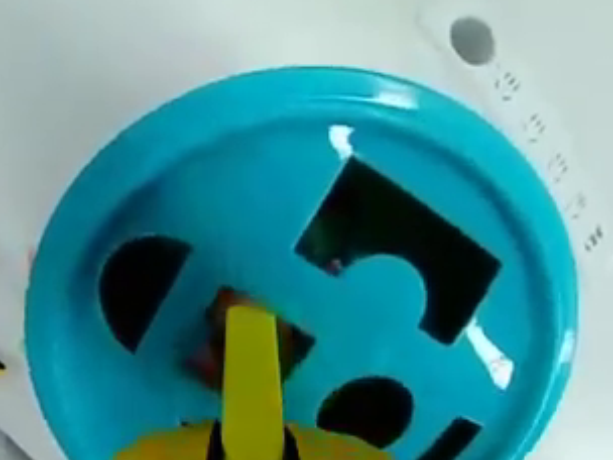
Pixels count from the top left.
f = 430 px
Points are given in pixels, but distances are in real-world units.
**How far would I have to move to get from the point at [222, 71] to the point at [436, 85] in a straight line? Answer in a sentence.**
Taking depth into account, the point at [222, 71] and the point at [436, 85] are 6.4 in apart.

**How far would I have to move to get from the point at [595, 287] to the point at [460, 57] in a straight line? Answer in a sentence.**
Taking depth into account, the point at [595, 287] and the point at [460, 57] are 10.0 in apart.

**How far would I have to move to get from the point at [200, 434] to the point at [41, 45] in a straight line? Answer in a sentence.**
Taking depth into account, the point at [200, 434] and the point at [41, 45] are 13.0 in apart.

**What's the depth of the point at [41, 45] in this frame? Answer in a sentence.**
The camera is separated from the point at [41, 45] by 10.8 in.

**Say which is nearer to the lens: the point at [595, 287] or the point at [222, 71]. Answer in a sentence.**
Comparing how far the point at [595, 287] and the point at [222, 71] are from the camera, the nearer is the point at [222, 71].

**Check whether the distance from the camera to the point at [436, 85] exceeds 6.9 in. Reply YES or NO.**
YES

**What's the distance from my viewpoint to the point at [460, 57]? Answer in a sentence.**
The z-distance from the camera to the point at [460, 57] is 11.8 in.

**How far back from the lens is the point at [200, 434]? Answer in a sentence.**
Along the camera's viewing axis, the point at [200, 434] is 3.7 in out.

